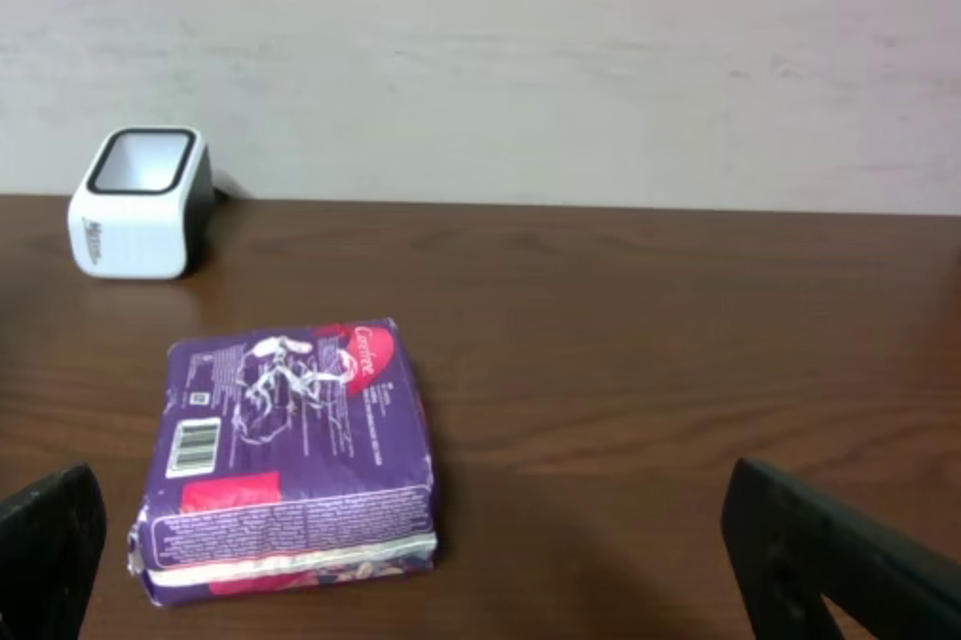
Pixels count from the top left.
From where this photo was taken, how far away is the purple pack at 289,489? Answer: Approx. 225 millimetres
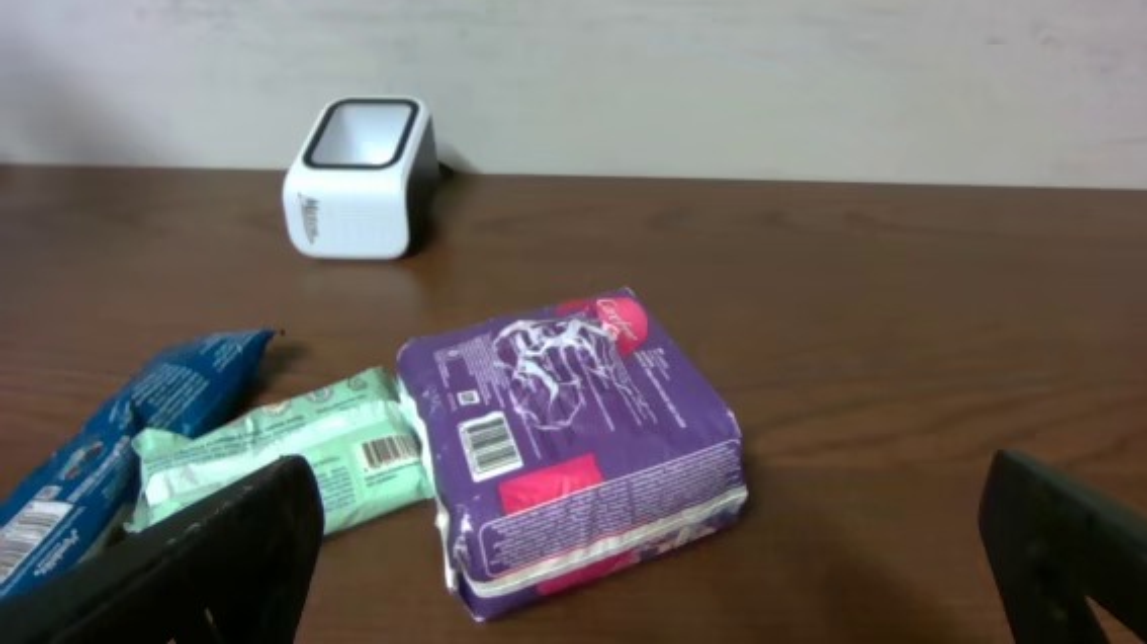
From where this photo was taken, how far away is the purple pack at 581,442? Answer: Approx. 252 millimetres
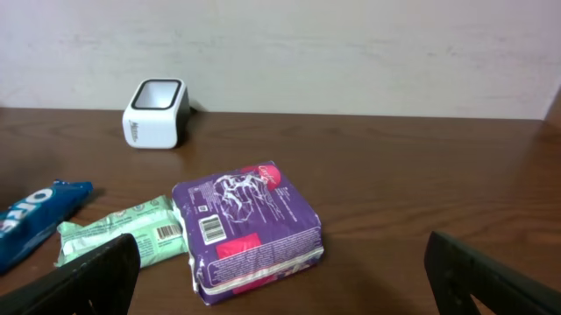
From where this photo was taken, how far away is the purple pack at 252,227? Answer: Approx. 241 millimetres
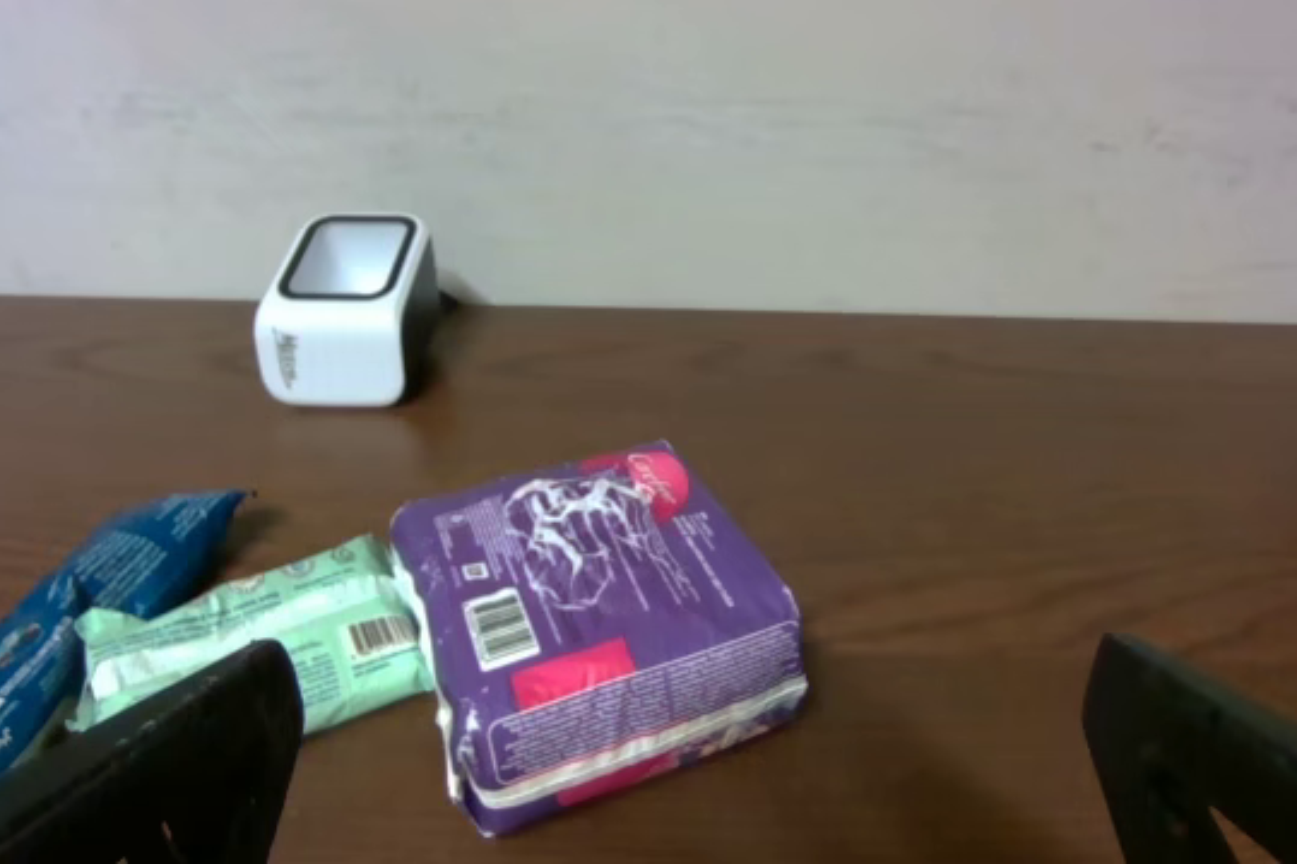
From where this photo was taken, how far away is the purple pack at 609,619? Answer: Approx. 254 millimetres
